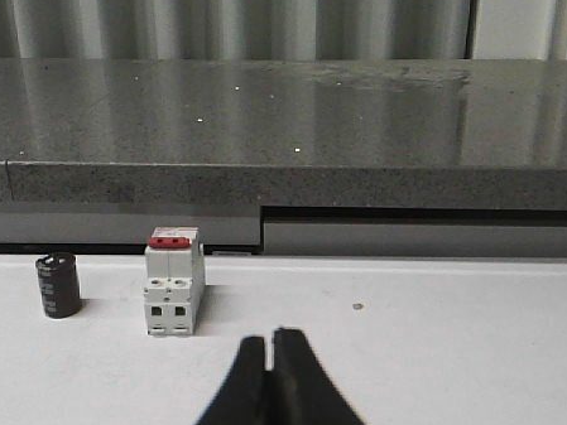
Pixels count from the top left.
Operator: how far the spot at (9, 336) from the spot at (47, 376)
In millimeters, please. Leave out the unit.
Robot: 66
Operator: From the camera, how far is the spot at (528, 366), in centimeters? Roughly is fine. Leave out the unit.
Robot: 45
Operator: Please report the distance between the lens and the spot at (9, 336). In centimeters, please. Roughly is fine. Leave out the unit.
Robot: 47
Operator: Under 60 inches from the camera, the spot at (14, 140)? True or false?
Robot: True.
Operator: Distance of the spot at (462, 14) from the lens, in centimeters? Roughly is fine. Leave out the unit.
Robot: 104
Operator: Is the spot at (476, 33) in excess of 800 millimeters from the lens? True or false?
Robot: True.
